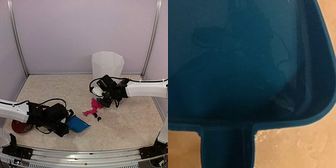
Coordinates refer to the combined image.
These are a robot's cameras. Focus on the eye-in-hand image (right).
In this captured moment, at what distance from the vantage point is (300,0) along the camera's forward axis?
145mm

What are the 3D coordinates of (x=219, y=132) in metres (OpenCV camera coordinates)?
(-0.012, 0.018, 0.084)

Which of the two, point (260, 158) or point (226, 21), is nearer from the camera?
point (226, 21)

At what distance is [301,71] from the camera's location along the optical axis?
0.126 m

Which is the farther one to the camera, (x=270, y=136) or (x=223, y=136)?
(x=270, y=136)

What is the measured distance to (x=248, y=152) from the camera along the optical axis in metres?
0.085

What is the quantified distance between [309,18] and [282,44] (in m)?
0.025

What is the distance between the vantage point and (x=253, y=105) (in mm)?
116

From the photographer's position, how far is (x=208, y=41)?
0.122 meters

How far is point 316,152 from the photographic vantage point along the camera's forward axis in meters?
0.161

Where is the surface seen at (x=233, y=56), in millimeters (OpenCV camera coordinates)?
(-10, -15, 123)

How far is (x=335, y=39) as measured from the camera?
0.167 m

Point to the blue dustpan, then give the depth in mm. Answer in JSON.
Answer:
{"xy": [215, 49], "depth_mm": 122}

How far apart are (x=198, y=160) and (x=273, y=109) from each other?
6.1cm

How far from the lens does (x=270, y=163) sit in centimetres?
15.1

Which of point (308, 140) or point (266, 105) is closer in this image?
point (266, 105)

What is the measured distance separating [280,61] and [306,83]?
19 millimetres

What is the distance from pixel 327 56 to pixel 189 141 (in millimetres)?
96
